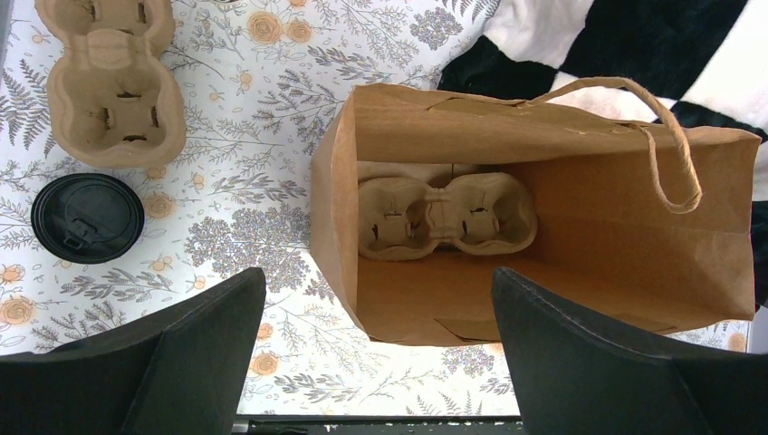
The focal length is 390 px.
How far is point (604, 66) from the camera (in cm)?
43.8
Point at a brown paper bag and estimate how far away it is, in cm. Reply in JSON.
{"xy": [641, 251], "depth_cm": 31.6}
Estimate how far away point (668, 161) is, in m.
0.288
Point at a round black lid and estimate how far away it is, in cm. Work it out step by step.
Position in the image: (86, 206)
Edges: (87, 174), (87, 263)
Apparent size = 263 - 174 = 89 px
True size ≈ 9.1 cm
Distance from the camera = focal length × true size / apparent size = 390 × 9.1 / 89 = 39.9 cm
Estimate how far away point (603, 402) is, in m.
0.074
